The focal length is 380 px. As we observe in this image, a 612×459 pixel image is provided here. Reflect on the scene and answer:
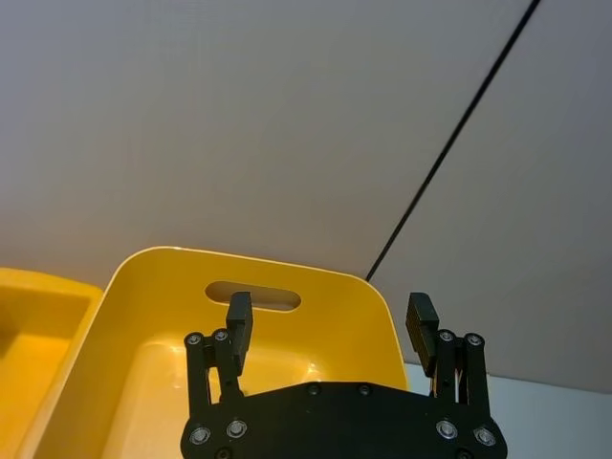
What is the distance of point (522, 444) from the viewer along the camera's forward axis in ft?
1.240

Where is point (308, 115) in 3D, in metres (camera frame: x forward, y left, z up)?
(0.214, 0.000, 0.065)

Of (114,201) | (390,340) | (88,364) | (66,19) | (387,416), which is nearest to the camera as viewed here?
(387,416)

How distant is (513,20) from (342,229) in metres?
0.158

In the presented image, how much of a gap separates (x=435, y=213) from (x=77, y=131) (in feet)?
0.769

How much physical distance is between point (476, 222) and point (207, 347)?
0.206 metres

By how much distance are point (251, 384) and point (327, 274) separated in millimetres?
131

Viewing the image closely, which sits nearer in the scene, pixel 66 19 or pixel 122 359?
pixel 66 19

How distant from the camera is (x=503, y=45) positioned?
0.186m

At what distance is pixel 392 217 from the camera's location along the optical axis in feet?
0.874

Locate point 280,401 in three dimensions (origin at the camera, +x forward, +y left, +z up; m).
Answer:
(0.117, 0.008, -0.054)

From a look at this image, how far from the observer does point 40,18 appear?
0.181 m

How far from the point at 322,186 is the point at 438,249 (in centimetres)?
10.6

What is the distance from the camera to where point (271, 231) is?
0.910ft

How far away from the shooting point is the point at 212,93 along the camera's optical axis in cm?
20.6

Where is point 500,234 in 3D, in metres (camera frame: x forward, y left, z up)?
(0.273, -0.141, -0.004)

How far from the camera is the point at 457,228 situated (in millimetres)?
270

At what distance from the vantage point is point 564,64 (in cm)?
19.1

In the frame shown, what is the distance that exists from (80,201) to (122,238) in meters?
0.040

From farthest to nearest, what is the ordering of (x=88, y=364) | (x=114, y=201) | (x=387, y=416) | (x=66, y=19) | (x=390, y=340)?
(x=390, y=340) > (x=114, y=201) > (x=88, y=364) > (x=66, y=19) > (x=387, y=416)

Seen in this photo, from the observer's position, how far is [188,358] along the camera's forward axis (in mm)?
139

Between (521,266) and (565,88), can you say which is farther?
(521,266)

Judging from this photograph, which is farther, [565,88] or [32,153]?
[32,153]
